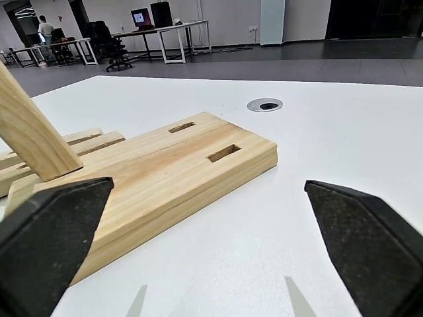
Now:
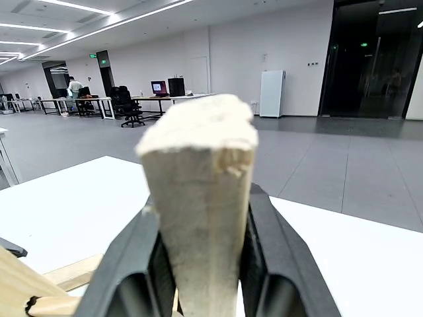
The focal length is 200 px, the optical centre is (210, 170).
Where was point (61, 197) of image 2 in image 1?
[57, 109]
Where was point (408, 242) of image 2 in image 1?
out of view
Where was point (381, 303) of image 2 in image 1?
out of view
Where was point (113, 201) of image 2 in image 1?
[117, 105]
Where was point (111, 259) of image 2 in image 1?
on the gripper
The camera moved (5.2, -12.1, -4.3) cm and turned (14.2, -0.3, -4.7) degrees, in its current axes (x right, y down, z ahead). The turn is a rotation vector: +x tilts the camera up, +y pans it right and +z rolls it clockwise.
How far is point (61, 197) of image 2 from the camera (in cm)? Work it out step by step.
Match in image 1: (57, 109)
Lens distortion: small
Corrected for the turn = (57, 109) rotated by (-14.2, 0.3, 4.7) degrees = (69, 149)
Parallax in y = 149 - 197 = -48 px
Pixels from centre = 149 - 170 = -21 px
Depth = (focal length * move down - pixels from centre * move ahead) / parallax = (200 * (-12.1) - (-21) * (-4.3)) / (-48) = (-2420 - 90.3) / (-48) = -2510.3 / (-48) = 52.3 cm
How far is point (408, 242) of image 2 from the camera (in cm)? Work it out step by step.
Match in image 1: out of view, so can't triangulate
Depth ≈ 30.9 cm
